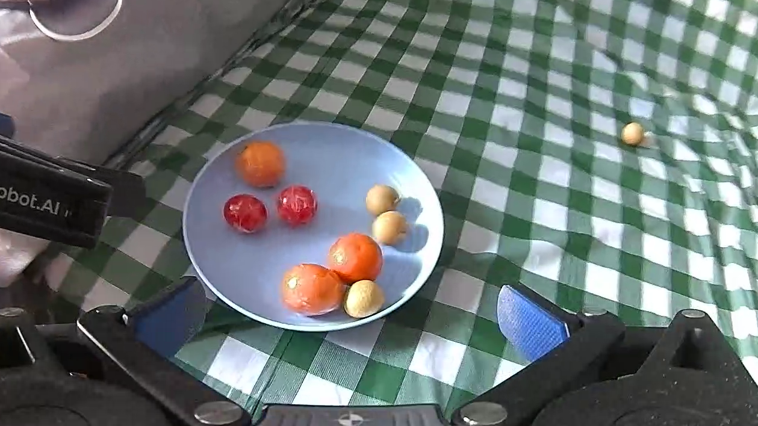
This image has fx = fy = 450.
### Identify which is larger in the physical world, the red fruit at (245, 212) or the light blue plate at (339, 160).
light blue plate

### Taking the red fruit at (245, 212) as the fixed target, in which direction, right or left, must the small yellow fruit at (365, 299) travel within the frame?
left

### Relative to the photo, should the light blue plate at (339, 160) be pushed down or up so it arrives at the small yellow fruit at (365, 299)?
down

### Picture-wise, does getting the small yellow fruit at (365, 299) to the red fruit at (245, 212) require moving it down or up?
up

